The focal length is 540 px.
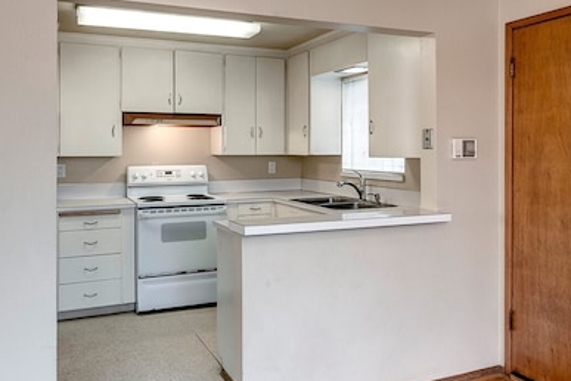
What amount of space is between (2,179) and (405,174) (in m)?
2.78

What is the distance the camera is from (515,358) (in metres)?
3.16

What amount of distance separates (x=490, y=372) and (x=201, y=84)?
3278 mm

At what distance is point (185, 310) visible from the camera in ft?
14.7

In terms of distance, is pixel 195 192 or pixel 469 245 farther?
pixel 195 192

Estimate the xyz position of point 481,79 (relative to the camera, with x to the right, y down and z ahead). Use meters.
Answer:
(1.09, -0.61, 3.15)

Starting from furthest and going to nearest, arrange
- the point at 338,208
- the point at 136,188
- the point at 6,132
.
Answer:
the point at 136,188, the point at 338,208, the point at 6,132

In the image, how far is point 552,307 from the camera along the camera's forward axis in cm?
292

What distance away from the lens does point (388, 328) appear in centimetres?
290

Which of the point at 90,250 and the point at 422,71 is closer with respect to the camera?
the point at 422,71

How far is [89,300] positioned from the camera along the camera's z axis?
4229mm

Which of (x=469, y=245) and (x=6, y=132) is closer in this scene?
(x=6, y=132)

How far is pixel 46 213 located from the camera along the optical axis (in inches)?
82.5

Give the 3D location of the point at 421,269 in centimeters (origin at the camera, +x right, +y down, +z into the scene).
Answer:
(73, 43, 298)

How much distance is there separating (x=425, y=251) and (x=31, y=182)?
2.02m

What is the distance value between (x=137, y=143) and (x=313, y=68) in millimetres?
1736

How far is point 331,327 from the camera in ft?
8.95

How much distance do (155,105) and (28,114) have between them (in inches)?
106

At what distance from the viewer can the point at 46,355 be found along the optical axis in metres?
2.10

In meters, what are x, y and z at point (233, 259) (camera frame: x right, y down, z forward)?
(-0.26, 0.34, 2.68)

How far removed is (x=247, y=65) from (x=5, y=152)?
3.32 meters

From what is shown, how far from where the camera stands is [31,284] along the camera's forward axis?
2071 millimetres

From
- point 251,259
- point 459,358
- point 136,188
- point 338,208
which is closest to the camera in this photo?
point 251,259
